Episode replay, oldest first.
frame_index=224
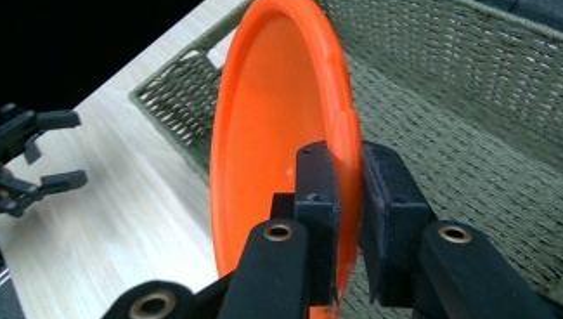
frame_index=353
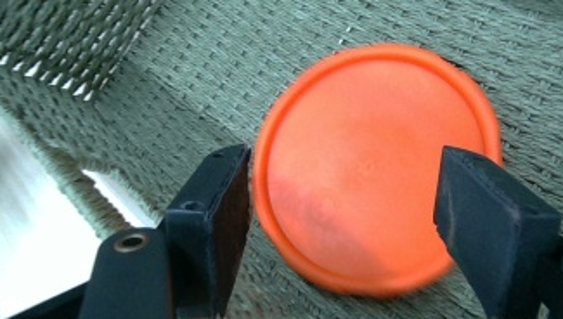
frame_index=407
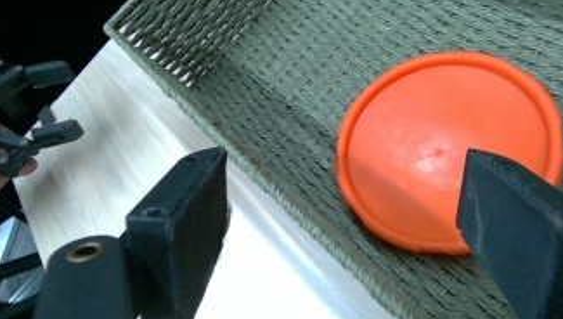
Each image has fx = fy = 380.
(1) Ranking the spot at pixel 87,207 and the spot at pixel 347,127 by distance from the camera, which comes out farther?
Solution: the spot at pixel 87,207
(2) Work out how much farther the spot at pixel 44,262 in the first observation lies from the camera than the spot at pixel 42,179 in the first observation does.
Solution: about 69 millimetres
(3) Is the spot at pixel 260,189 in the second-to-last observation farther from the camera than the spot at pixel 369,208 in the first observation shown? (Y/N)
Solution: Y
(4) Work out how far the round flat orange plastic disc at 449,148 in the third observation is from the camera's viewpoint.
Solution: about 251 millimetres
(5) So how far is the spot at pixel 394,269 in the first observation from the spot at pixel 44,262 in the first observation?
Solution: about 515 millimetres
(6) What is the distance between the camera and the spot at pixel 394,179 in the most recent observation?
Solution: about 261 millimetres
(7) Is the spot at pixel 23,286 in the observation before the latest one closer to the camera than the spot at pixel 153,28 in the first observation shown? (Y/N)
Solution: Y
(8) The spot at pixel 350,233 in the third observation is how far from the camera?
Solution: about 281 millimetres
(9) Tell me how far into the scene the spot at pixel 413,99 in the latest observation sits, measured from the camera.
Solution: about 275 millimetres
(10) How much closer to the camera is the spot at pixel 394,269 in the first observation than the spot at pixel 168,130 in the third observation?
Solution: 352 millimetres
